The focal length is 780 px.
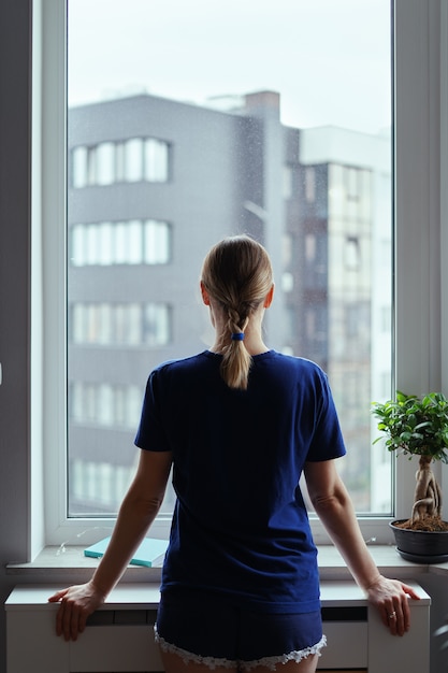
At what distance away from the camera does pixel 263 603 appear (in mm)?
1533

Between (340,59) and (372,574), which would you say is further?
(340,59)

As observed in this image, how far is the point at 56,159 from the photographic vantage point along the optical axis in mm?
2115

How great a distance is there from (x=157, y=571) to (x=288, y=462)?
1.76 ft

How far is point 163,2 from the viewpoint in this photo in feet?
7.09

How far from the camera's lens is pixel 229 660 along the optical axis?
1.54 m

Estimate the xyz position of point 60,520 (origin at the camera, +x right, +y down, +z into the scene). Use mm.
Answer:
(-451, 509, 2152)

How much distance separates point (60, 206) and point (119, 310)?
0.32 meters

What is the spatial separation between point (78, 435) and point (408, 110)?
4.21 ft

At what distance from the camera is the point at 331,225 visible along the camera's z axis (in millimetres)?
2184

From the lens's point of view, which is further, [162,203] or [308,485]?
[162,203]

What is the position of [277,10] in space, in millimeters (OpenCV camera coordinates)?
(149, -907, 2170)

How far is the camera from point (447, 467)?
212 centimetres

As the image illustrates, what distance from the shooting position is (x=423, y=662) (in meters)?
1.80

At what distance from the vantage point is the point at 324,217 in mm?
2182

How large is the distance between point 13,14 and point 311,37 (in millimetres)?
800

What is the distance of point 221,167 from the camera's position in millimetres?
2170

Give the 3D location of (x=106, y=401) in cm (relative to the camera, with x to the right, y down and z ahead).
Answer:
(-33, 18, 217)

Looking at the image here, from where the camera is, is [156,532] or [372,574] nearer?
[372,574]

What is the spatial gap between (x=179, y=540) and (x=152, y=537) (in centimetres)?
55

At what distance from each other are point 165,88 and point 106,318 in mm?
658
